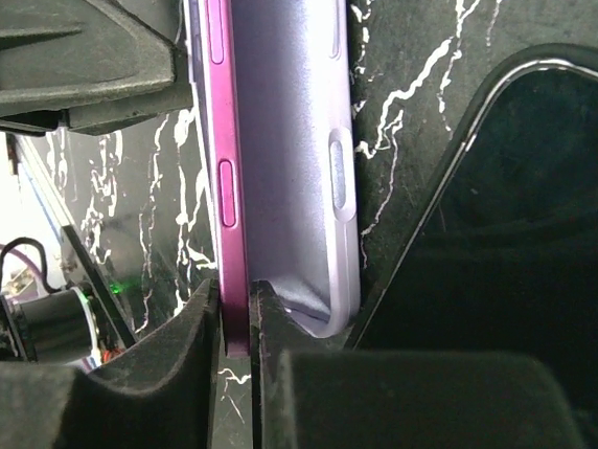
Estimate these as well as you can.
How distant is the slab at (569, 189) from the gripper fingertips? Roughly is fine. Spell it out.
=> Ten centimetres.
aligned with the phone at (219, 106) within 4.4 centimetres? Return a boolean.
=> False
Tell me whether the jaws would still fall short of the phone at (219, 106) once pushed 3 centimetres along their axis. Return a boolean.
=> False
